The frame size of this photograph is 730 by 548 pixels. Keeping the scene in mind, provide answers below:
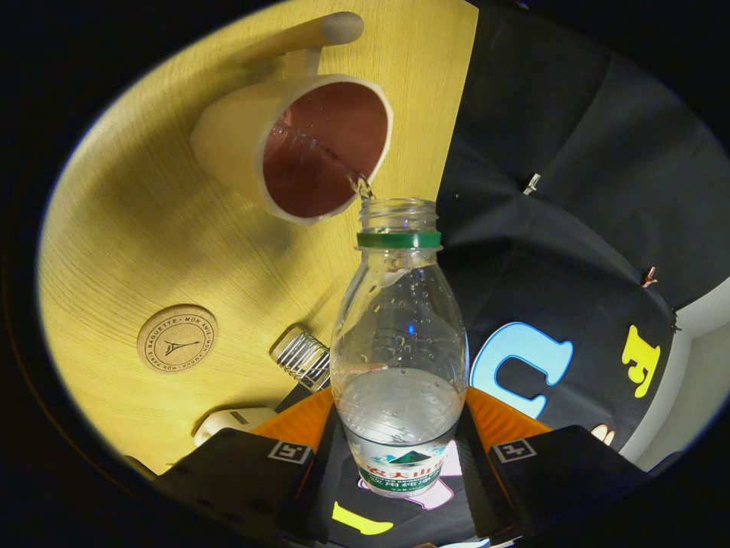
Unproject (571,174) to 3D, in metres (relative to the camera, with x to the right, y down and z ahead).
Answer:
(0.708, -0.428, 0.589)

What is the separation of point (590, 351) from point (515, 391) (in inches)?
12.82

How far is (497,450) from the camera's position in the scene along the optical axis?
0.056m

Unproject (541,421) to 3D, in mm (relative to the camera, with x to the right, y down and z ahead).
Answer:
(464, 469, 437)

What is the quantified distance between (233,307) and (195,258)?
0.338 ft

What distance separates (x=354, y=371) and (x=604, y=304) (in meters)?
0.976

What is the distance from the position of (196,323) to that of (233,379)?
0.581ft

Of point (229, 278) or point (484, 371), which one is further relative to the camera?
point (484, 371)

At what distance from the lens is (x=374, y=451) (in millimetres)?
88

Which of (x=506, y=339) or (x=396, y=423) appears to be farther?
(x=506, y=339)

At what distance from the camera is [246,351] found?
34.5 cm

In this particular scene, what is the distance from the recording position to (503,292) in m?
0.637

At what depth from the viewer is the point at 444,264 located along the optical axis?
70.4cm

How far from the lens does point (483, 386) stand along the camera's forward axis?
1.676 feet

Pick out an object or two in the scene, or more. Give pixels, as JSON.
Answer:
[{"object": "cup", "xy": [292, 144]}, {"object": "coaster", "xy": [176, 338]}]

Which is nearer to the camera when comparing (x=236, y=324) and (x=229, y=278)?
(x=229, y=278)

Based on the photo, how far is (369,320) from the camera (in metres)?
0.093

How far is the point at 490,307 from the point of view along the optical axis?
61.7cm
